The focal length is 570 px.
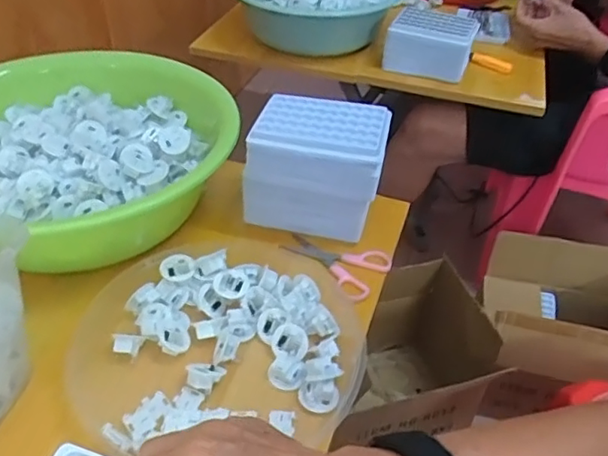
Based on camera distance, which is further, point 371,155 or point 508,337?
point 508,337

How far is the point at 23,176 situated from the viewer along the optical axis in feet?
1.78

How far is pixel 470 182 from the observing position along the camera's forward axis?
1.47 metres

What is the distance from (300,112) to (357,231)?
13.5 centimetres

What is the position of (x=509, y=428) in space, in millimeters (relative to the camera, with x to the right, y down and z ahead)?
(118, 115, 328)

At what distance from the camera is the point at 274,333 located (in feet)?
1.63

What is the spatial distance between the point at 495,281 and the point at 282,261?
0.62 m

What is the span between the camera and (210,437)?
11.46 inches

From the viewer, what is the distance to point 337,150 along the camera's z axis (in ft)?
1.74

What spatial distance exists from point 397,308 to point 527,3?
1.864 feet

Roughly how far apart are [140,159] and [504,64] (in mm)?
661

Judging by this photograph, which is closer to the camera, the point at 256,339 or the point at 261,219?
the point at 256,339

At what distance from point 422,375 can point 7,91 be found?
79.2 centimetres

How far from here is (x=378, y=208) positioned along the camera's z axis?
27.23 inches

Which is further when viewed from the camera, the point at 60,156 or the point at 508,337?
the point at 508,337

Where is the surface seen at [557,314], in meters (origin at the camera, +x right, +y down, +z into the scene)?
(0.475, 0.162, 1.073)

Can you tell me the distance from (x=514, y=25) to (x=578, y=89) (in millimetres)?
152

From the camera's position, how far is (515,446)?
317 mm

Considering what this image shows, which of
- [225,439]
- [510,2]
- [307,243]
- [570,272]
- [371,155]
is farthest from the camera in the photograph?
[510,2]

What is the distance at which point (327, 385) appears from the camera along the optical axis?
0.45 metres

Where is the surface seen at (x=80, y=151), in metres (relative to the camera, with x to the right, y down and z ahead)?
(-0.220, -0.076, 0.560)

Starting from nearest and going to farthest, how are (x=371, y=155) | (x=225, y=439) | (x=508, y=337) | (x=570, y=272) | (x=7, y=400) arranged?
(x=225, y=439), (x=7, y=400), (x=371, y=155), (x=508, y=337), (x=570, y=272)

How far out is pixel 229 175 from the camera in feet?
2.22
